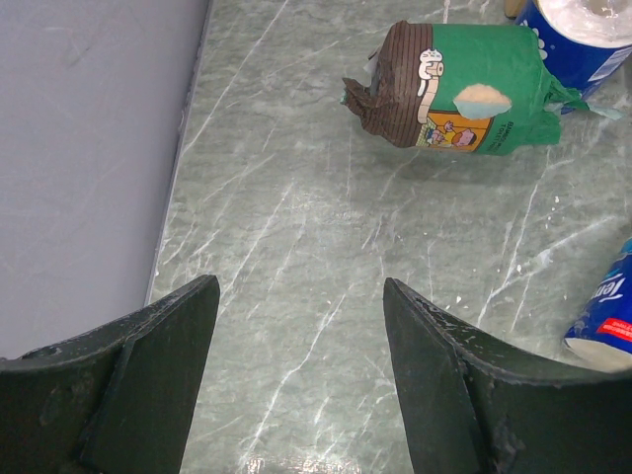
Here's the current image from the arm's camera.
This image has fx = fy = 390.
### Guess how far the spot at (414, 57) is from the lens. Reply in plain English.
The distance from the camera to the spot at (414, 57) is 32.4 centimetres.

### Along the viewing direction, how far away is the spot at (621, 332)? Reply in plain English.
Along the camera's viewing axis, the spot at (621, 332) is 27.9 centimetres out.

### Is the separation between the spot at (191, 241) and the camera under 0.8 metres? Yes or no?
Yes

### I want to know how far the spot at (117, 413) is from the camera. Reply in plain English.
The range from the camera to the spot at (117, 413) is 7.5 centimetres.

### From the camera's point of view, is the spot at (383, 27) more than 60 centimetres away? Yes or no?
No

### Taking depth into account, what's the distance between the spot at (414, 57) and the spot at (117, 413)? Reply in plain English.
From the spot at (414, 57) to the spot at (117, 413) it is 33.5 centimetres.

